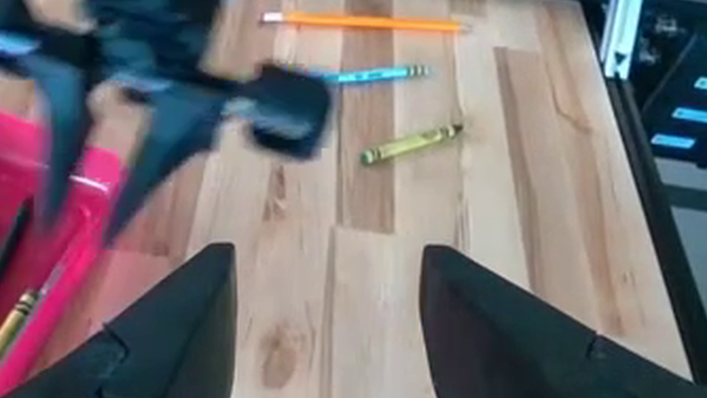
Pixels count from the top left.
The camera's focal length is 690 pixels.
The point at x=172, y=56 appears at a camera distance of 30.2 centimeters.
Measured from the camera, the closer of the point at x=37, y=77 and the point at x=225, y=227 is the point at x=37, y=77.
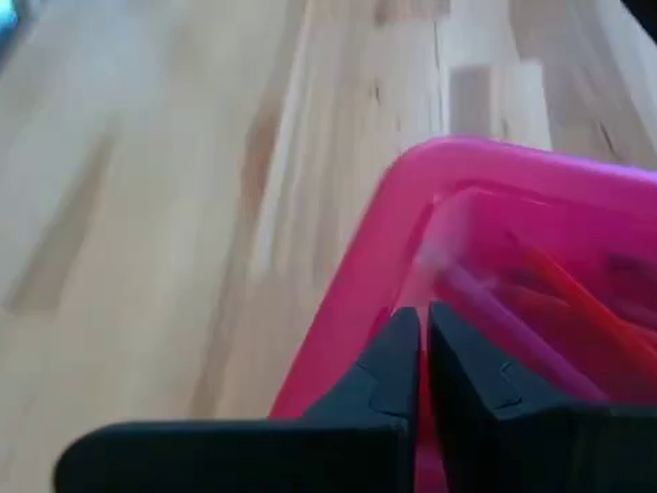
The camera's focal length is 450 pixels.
The point at x=523, y=63 appears at a camera distance of 18.7 centimeters.
Measured from the camera, the closer of the point at x=333, y=228 and the point at x=550, y=291 is the point at x=550, y=291.
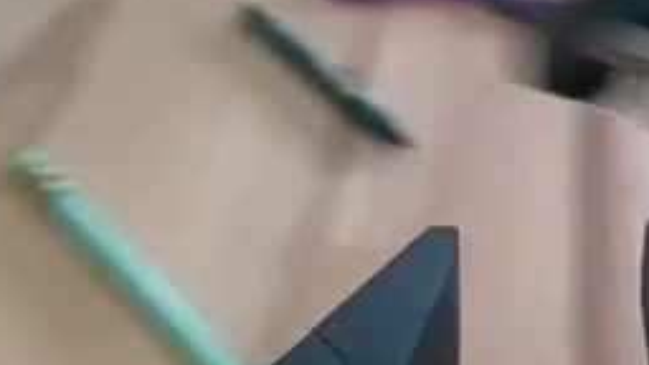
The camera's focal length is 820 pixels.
The point at x=280, y=8 appears at a camera distance of 34.2 centimeters.
